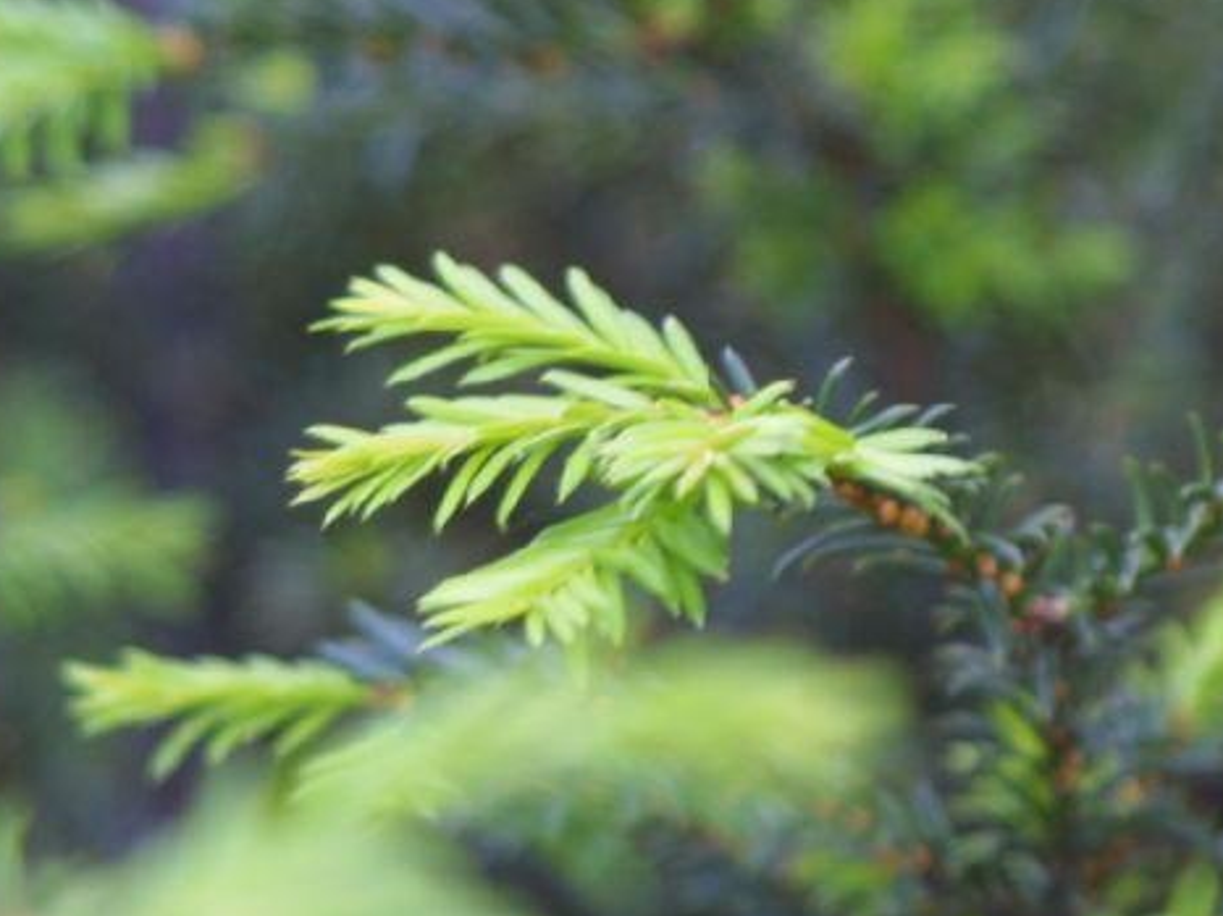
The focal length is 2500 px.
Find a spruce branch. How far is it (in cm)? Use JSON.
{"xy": [597, 439], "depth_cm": 27.0}
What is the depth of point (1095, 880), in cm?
31.5
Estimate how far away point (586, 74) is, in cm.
42.1
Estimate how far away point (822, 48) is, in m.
0.46
